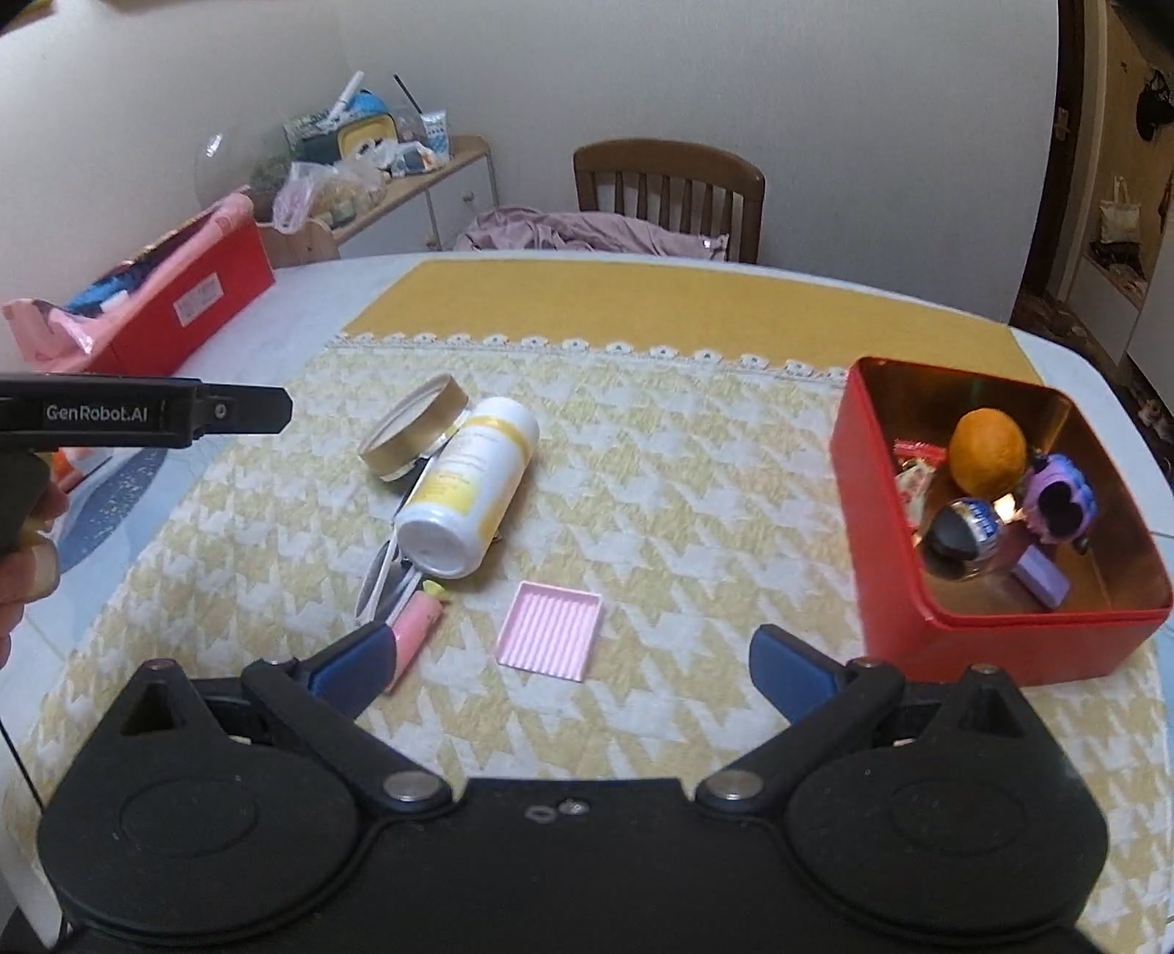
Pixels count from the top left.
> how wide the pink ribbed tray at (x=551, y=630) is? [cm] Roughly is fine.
4 centimetres
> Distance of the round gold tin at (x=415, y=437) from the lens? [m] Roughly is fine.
0.30 metres
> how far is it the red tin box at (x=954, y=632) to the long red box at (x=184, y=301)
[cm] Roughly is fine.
76 centimetres
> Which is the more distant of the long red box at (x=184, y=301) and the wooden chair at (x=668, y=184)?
The wooden chair
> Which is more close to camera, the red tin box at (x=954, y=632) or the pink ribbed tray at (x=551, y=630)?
The red tin box
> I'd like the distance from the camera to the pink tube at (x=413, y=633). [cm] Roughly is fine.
25 centimetres
